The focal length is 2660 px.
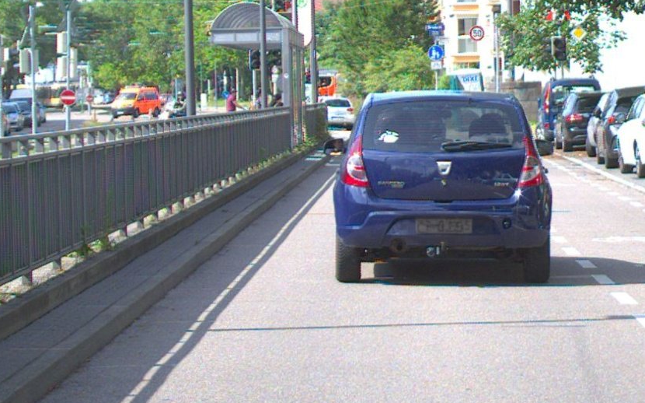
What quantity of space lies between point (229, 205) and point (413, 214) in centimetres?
998

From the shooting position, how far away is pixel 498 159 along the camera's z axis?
785 inches

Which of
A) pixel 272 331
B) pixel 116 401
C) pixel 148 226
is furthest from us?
pixel 148 226

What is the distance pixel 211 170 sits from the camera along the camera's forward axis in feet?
96.1

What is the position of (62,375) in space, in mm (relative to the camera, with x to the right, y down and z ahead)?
(-1282, 850, 13236)

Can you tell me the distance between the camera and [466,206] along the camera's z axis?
19.9 m

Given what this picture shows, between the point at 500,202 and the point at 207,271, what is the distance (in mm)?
2922

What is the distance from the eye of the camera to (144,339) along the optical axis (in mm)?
16277

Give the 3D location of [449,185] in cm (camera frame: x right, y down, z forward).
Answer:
(95, -12, 1982)

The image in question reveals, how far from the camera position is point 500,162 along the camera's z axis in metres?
19.8

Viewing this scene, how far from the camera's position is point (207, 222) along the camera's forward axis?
2672 centimetres

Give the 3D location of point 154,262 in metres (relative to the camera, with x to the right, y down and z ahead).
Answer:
(-1.36, 0.49, 21.65)

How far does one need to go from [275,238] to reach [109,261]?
24.3 ft

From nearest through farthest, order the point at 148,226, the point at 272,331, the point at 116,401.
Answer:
1. the point at 116,401
2. the point at 272,331
3. the point at 148,226

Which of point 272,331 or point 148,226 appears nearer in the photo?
point 272,331

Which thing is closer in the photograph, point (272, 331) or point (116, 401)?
point (116, 401)

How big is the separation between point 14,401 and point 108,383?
165cm

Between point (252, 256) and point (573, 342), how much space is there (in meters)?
8.43

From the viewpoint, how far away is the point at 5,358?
45.9 feet

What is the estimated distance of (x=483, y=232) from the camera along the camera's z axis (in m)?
19.9

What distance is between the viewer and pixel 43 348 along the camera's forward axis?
1458 centimetres

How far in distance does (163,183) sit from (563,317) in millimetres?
6993
